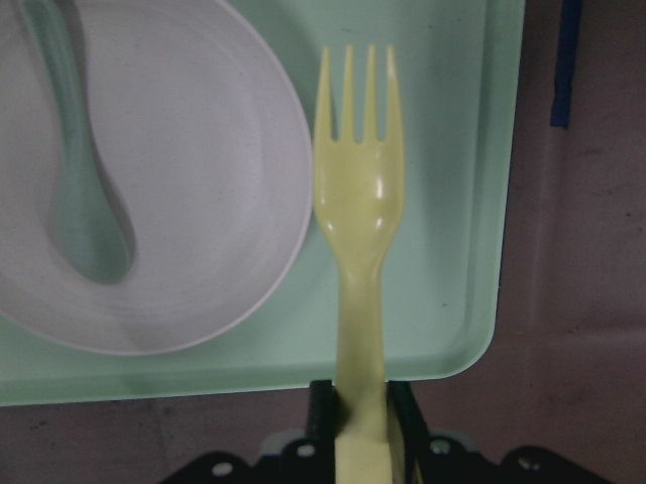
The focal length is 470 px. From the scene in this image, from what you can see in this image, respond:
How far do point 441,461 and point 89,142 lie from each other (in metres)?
0.22

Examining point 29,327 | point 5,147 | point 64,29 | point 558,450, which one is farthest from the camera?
point 558,450

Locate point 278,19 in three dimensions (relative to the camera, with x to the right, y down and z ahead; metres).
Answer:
(-0.025, -0.108, 0.229)

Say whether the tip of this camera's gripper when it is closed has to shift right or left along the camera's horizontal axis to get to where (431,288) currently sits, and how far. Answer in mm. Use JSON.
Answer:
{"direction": "right", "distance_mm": 51}

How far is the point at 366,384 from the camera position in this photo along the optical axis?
0.15 meters

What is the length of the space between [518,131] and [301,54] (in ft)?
0.40

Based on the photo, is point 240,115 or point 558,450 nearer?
point 240,115

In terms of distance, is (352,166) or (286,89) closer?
(352,166)

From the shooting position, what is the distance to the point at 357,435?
0.502ft

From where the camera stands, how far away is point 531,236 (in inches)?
10.81

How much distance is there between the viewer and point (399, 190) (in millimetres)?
164

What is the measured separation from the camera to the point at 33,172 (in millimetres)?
245

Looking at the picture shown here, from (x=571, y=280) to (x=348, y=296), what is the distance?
0.621 ft

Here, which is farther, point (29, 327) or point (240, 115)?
point (29, 327)

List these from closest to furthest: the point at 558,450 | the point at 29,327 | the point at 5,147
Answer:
the point at 5,147 → the point at 29,327 → the point at 558,450

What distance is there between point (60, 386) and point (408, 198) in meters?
0.24

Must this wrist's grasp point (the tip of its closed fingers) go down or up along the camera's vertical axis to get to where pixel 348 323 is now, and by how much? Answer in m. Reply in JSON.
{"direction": "up", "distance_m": 0.031}

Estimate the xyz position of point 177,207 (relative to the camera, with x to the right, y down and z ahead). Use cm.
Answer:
(-8.3, -1.7, 25.5)

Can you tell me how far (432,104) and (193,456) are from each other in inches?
10.77

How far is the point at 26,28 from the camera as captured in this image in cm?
21.3

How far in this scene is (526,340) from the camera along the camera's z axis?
0.979 feet

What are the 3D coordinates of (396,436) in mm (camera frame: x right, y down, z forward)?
(20, 59, 138)

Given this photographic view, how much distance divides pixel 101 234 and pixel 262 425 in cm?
16.0

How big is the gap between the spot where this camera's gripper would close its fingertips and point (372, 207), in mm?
71

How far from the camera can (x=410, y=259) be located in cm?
27.5

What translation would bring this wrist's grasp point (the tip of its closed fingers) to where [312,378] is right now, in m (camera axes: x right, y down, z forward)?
(-0.022, 0.029, 0.138)

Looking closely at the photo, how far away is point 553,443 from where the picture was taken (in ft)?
1.08
